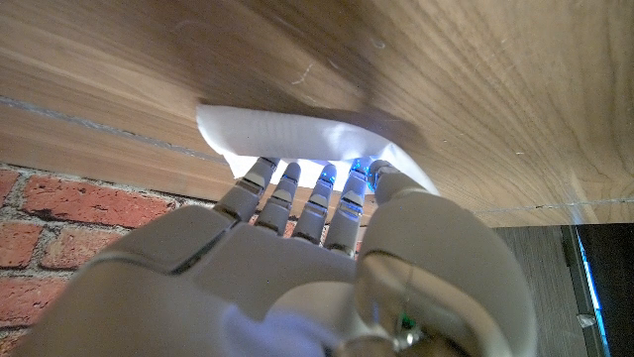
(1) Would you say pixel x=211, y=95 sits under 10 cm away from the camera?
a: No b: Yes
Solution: a
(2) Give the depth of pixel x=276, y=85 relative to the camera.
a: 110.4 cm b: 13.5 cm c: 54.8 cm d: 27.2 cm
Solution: b
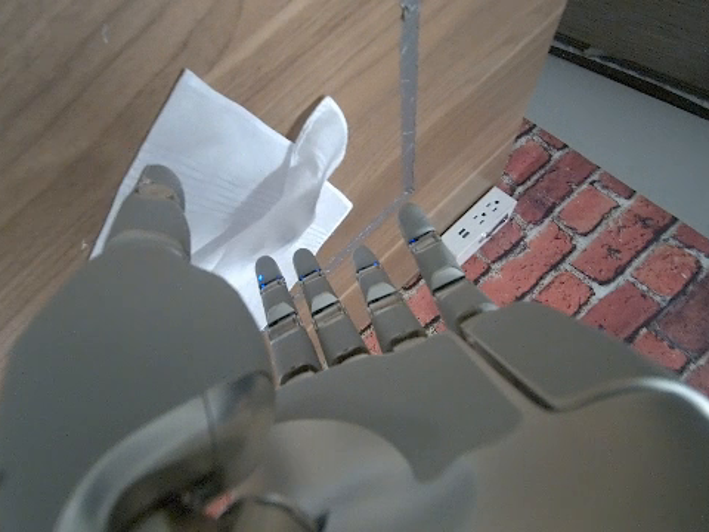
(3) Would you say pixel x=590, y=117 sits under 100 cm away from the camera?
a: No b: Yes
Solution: a
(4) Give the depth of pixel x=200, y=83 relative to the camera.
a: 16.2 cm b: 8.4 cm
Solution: a
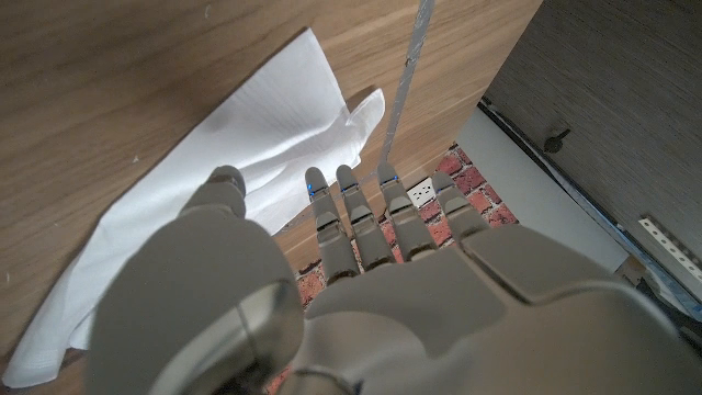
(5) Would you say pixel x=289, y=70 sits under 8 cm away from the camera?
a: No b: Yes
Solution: a
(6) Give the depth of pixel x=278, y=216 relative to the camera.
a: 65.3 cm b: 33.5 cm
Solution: b
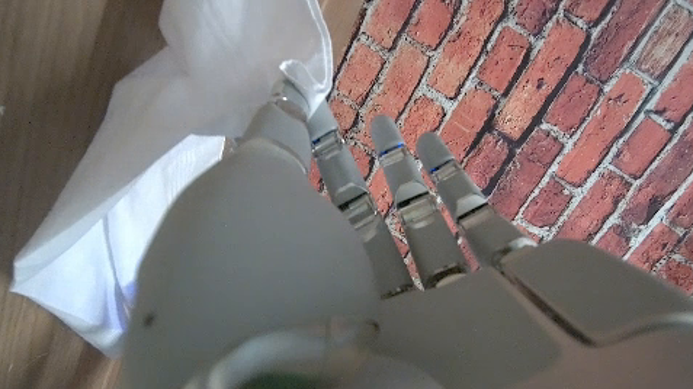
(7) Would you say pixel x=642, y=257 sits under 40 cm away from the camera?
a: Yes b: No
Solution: b
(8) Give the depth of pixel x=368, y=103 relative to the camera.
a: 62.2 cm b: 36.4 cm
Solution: a
